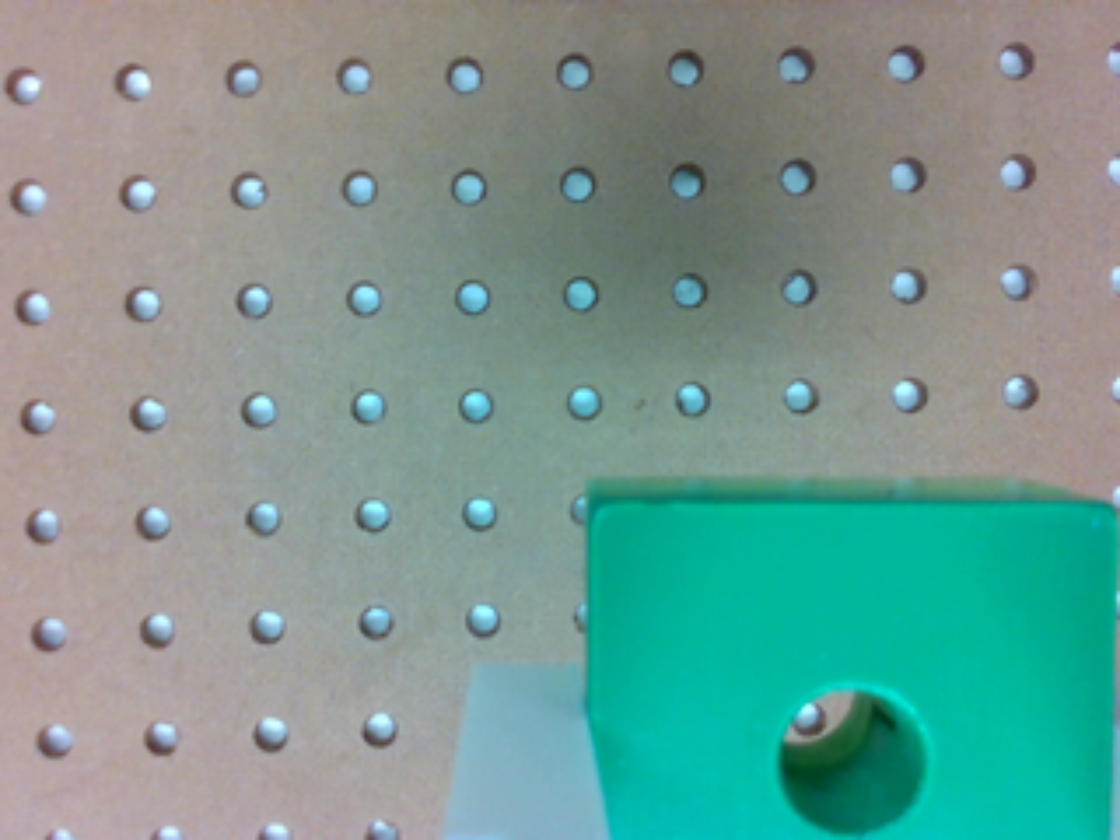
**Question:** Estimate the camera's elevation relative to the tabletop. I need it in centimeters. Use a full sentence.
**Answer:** The lens's height over the tabletop is 25.1 centimeters.

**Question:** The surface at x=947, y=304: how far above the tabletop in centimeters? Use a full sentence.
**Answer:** Measured up from the tabletop, the surface at x=947, y=304 is at 0.0 centimeters.

